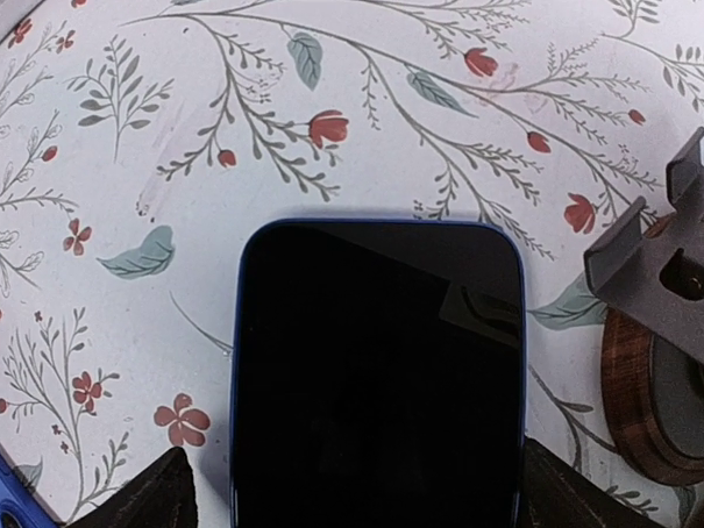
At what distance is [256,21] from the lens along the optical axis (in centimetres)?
11.4

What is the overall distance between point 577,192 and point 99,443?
0.545 ft

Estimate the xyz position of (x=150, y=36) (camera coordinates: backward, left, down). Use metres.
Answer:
(-0.116, 0.074, -0.084)

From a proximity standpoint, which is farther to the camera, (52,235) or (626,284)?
(52,235)

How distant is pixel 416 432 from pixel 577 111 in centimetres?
10.7

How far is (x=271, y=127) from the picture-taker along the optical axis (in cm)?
10.9

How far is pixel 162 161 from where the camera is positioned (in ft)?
0.36

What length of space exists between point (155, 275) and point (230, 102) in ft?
0.18

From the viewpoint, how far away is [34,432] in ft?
0.33

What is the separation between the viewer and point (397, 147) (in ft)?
0.35

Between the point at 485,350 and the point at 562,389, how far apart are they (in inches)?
1.17

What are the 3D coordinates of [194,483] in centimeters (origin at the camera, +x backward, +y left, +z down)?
(-9.7, 4.6, 6.4)

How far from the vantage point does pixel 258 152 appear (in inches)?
4.25

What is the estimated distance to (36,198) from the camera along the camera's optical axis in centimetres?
11.1

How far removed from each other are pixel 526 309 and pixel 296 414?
66mm

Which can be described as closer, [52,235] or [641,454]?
[641,454]

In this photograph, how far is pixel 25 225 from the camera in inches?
4.31

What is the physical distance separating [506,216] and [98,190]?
0.12 metres

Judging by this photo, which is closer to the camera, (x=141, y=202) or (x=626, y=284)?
(x=626, y=284)

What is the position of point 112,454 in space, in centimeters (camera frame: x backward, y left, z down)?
(-9.9, 7.5, 6.0)

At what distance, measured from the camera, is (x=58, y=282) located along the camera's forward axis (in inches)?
4.18
